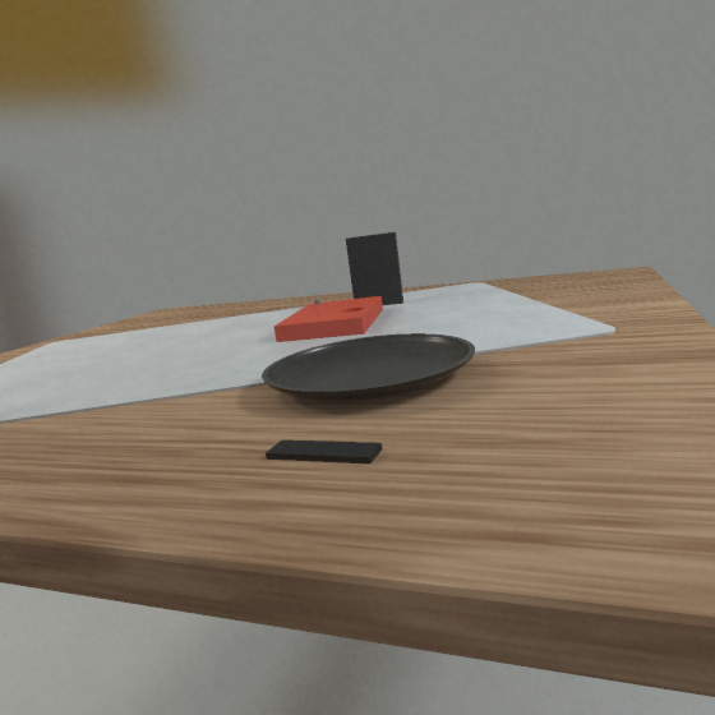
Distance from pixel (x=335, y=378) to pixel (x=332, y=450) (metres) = 0.140 m
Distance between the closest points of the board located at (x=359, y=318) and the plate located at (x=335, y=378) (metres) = 0.093 m
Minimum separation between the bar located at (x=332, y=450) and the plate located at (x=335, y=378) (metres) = 0.050 m
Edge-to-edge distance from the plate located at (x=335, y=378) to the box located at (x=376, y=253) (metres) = 0.283 m
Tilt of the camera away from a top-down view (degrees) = 77 deg
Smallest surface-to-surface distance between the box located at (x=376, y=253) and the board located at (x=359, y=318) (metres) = 0.039 m
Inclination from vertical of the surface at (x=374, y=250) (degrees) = 0 deg
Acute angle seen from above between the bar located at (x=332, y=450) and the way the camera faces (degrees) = 66 deg
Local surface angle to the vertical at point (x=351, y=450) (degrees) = 89 deg
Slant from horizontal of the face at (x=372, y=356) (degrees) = 2 deg
